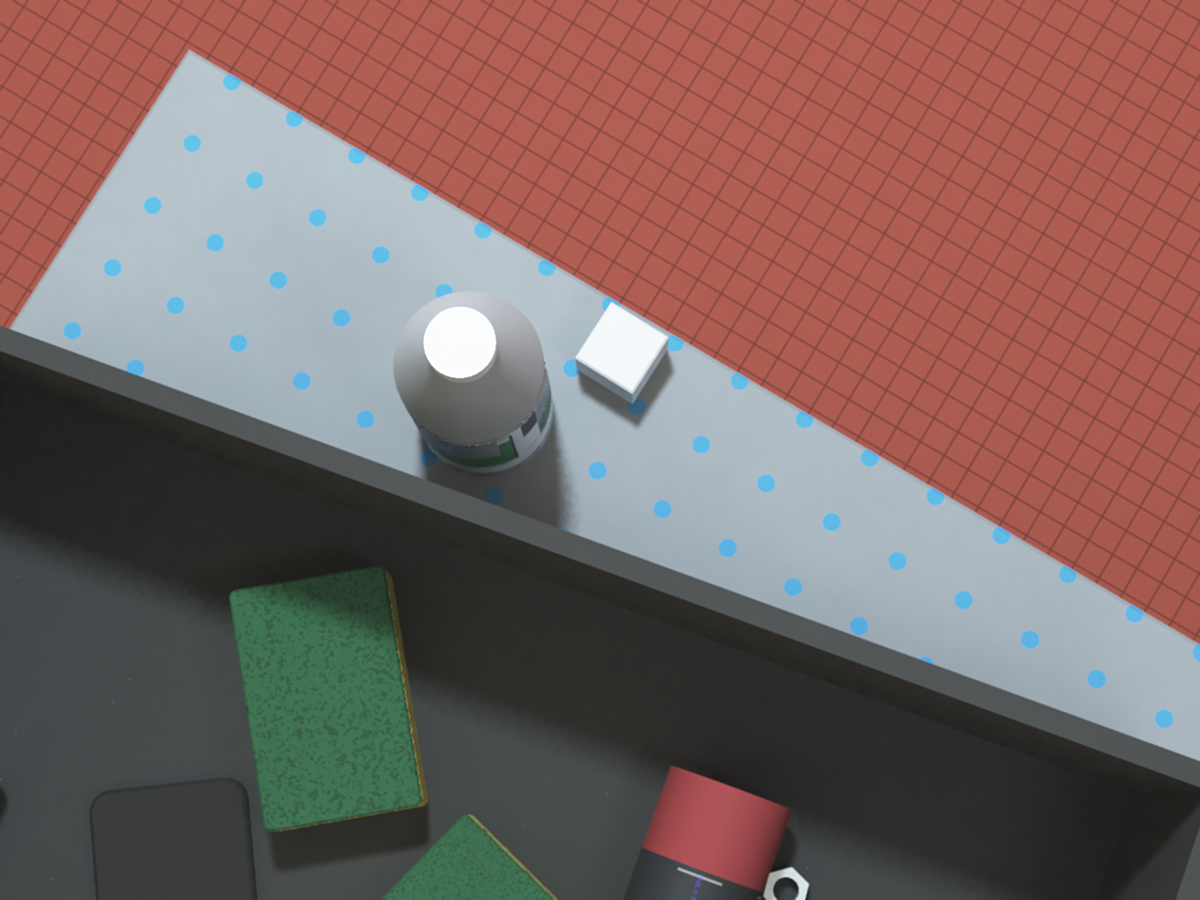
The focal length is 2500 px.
How much distance separates the camera from the nut @ (785, 873)? Reply in plain English.
=> Close to 118.2 cm.
From the camera, how far is the sponge @ (328, 698)? Reply in plain English.
=> 116.8 cm, roughly.
In terms of depth, which comes first from the camera: the block @ (621, 353) or the surface at (593, 280)? Reply in plain English.
=> The block @ (621, 353) sits closer.
Check which of the surface at (1071, 755) and the surface at (1041, 347) is farther from the camera. Reply in plain English.
=> That's the surface at (1041, 347).
I need to know which is nearer the camera, the surface at (1086, 250) or the surface at (25, 691). Reply in plain English.
=> I'd say the surface at (25, 691).
From the camera, how far is the bottle @ (475, 382)? Reply in plain English.
=> Around 106.9 cm.
How far is the surface at (79, 835) from me, looking through this camera? Reply in plain English.
=> 119.9 cm or so.
From this vantage point, how far off is the surface at (424, 771)? Reply in plain English.
=> I'd say 120.1 cm.
